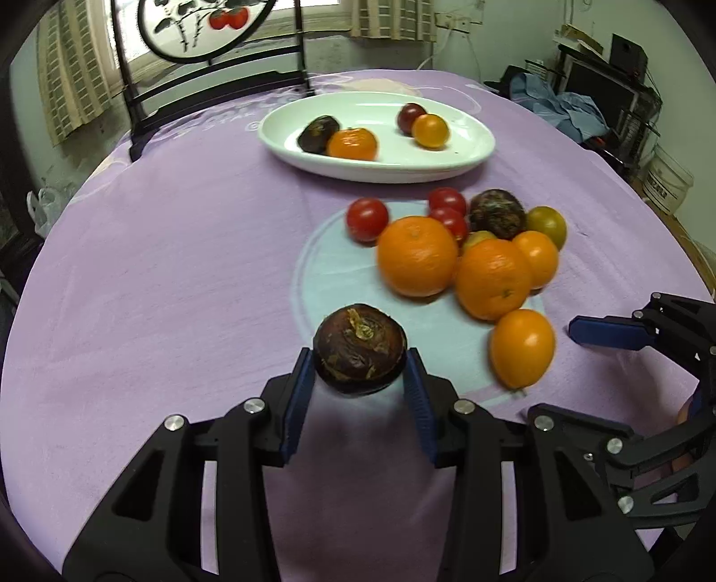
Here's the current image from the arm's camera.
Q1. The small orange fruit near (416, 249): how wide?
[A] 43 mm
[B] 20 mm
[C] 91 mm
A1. A

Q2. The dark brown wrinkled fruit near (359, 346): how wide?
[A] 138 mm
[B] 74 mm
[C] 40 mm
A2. C

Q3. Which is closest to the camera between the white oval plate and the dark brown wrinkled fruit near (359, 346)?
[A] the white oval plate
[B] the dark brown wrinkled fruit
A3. B

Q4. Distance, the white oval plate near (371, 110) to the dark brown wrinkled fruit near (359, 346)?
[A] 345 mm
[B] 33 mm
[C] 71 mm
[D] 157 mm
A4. A

